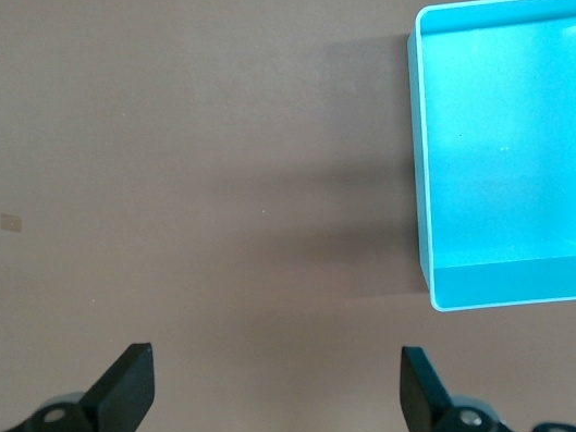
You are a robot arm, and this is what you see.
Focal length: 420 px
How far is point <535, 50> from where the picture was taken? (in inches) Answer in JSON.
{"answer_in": 19}
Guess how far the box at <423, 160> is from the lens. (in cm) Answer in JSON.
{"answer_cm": 44}
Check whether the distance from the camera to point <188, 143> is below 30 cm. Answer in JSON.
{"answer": false}
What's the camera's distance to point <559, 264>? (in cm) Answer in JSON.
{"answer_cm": 52}
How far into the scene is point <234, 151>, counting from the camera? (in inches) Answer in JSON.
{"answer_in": 21}
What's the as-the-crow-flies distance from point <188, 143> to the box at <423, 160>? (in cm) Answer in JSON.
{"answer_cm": 29}
